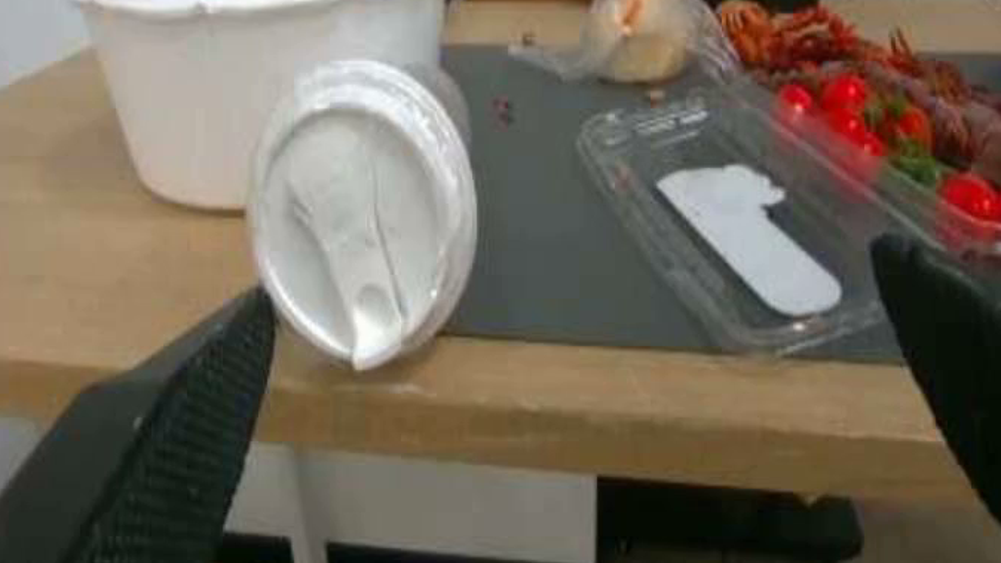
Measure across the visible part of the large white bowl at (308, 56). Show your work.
Real size ≈ 18.6 cm
Edge pixels: (111, 96), (440, 30)
Size in the image = sqrt((440 - 111)^2 + (96 - 30)^2) = 336 px
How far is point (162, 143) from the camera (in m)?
0.40
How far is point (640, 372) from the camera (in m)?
0.28
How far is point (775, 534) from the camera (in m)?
1.20
